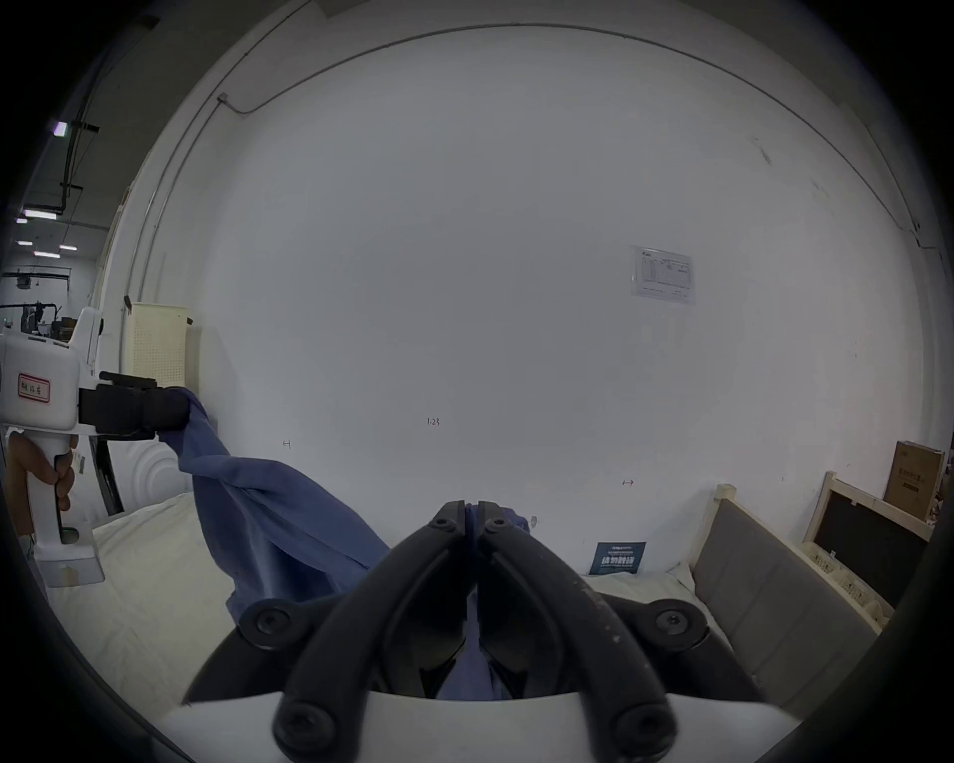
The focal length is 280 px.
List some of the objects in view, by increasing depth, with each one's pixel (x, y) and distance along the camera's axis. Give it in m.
- white pillow: [678, 583], 0.597 m
- dark teal sign: [609, 558], 0.758 m

